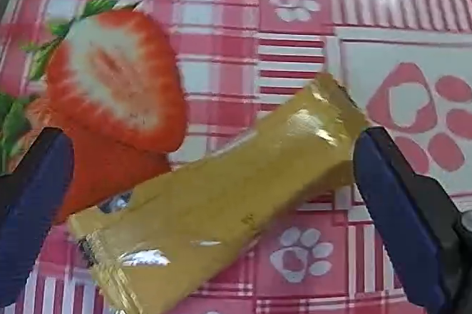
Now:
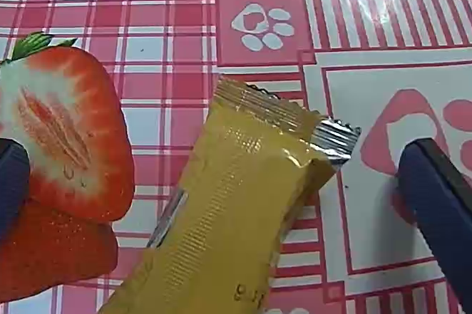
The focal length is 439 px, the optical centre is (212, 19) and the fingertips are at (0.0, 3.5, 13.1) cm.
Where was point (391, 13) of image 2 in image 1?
out of view
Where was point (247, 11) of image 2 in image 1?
out of view
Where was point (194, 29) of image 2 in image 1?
[238, 0]
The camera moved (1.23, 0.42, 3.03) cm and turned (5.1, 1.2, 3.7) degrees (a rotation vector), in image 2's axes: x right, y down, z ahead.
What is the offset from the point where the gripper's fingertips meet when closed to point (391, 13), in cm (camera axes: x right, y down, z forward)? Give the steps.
Same point in image 1: out of view, so can't triangulate
Estimated depth: about 14.4 cm
Right of the camera: about 6.2 cm
Down from the camera: about -0.2 cm
Offset = (right, down, depth) - fingertips = (6.2, -0.2, 14.4) - (0.0, 3.5, 13.1) = (6.2, -3.7, 1.3) cm
Would the fingertips close on that exact spot? no
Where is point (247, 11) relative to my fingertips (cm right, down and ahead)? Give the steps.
Same point in image 1: out of view, so can't triangulate
Estimated depth: about 14.4 cm
Right of the camera = (x - centre x) * depth / focal length = (247 - 212) * 14.4 / 439 = 1.1 cm
Down from the camera = (y - centre y) * depth / focal length = (11 - 19) * 14.4 / 439 = -0.3 cm
Offset = (right, down, depth) - fingertips = (1.1, -0.3, 14.4) - (0.0, 3.5, 13.1) = (1.1, -3.8, 1.3) cm
Would the fingertips close on that exact spot? no
